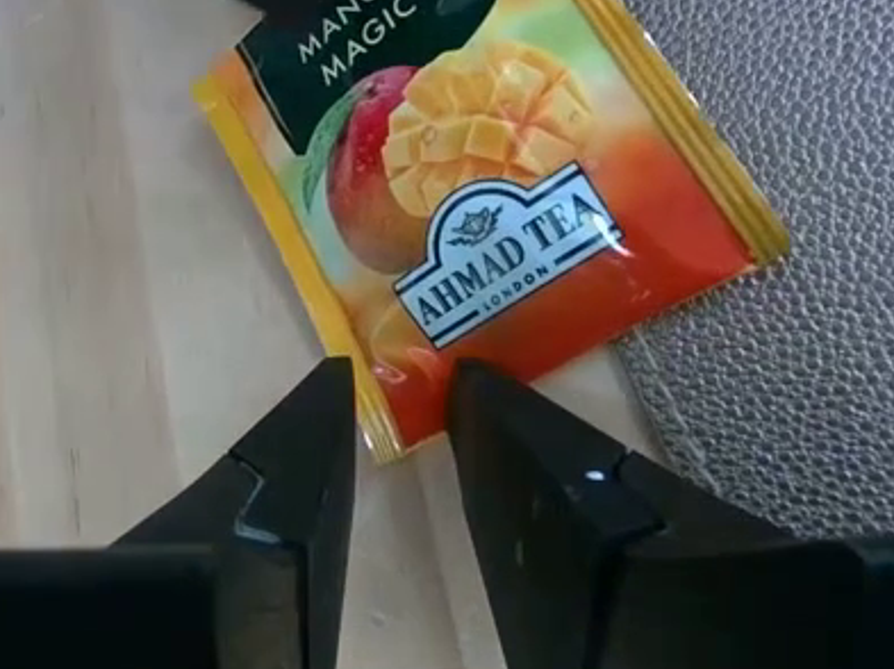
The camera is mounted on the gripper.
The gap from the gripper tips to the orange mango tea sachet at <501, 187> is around 3 cm.
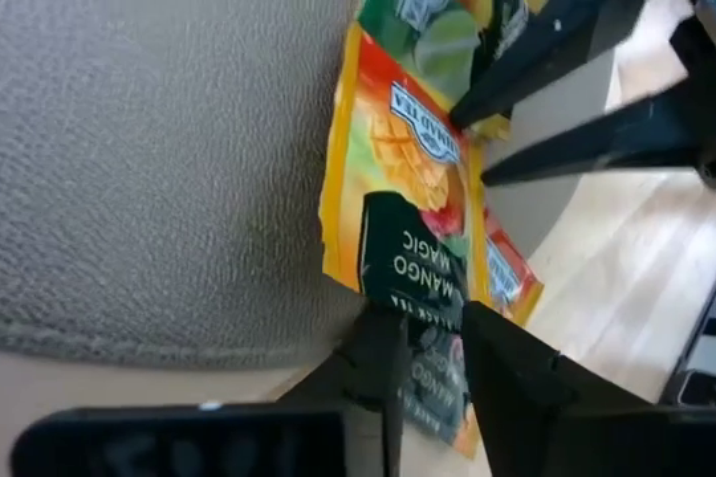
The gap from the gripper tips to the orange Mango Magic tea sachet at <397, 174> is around 4 cm.
